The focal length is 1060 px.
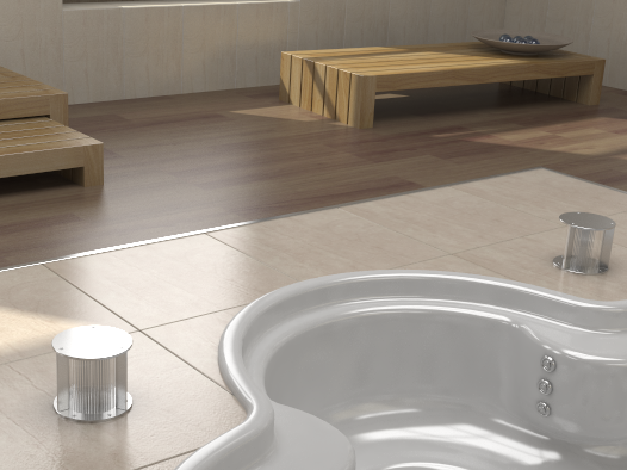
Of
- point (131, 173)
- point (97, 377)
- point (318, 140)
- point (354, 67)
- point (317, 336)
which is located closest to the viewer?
point (97, 377)

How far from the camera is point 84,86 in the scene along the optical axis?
454 centimetres

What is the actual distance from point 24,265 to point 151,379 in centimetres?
72

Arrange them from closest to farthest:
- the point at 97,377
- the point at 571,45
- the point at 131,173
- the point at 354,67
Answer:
1. the point at 97,377
2. the point at 131,173
3. the point at 354,67
4. the point at 571,45

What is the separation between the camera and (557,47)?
4988 mm

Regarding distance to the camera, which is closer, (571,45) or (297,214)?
(297,214)

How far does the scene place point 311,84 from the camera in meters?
4.63

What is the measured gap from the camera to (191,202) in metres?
3.29

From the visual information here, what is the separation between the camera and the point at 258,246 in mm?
2932

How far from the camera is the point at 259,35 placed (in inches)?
199

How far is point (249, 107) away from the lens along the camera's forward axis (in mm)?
4653

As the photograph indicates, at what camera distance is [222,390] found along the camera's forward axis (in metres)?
2.10

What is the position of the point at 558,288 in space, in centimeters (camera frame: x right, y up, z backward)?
(63, -14, -276)

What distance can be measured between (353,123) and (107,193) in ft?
4.60

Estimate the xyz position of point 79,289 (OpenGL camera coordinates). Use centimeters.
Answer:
(-57, -13, -256)

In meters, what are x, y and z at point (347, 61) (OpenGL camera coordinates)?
(0.15, 0.76, -4.64)

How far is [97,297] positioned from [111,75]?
7.50 feet

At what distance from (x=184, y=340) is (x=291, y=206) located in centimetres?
106

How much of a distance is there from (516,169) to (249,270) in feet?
4.90

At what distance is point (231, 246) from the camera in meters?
2.92

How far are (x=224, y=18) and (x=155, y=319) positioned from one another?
2.76 metres

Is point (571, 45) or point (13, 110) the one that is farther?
point (571, 45)

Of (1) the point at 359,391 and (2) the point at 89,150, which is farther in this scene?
(2) the point at 89,150
